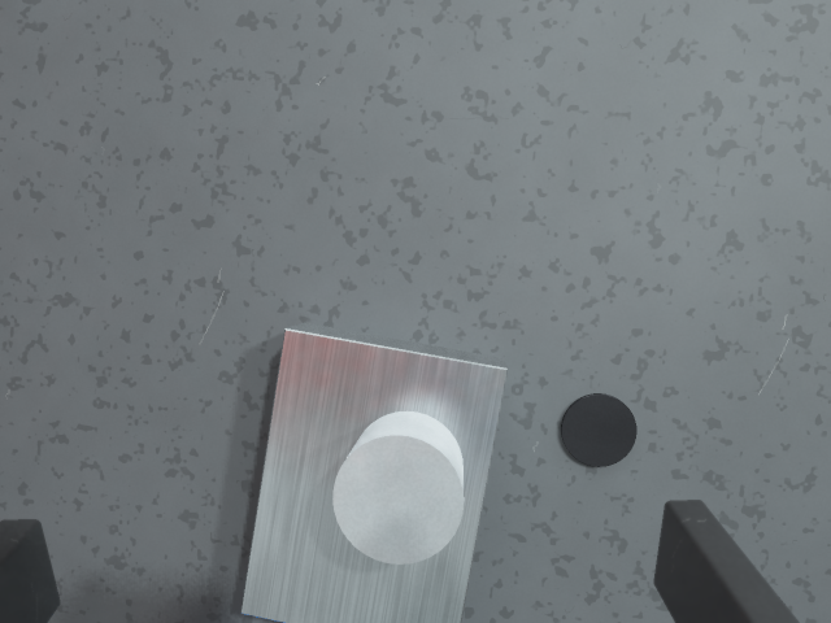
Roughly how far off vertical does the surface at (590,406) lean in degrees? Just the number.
90
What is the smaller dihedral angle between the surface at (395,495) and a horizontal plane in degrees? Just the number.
0
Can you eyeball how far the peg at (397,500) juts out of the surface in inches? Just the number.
1.1
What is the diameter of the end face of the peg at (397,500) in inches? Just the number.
1.4
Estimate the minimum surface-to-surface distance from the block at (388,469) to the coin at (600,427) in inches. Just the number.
0.9
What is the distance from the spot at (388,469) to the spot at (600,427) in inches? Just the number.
3.3
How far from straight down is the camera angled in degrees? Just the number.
5
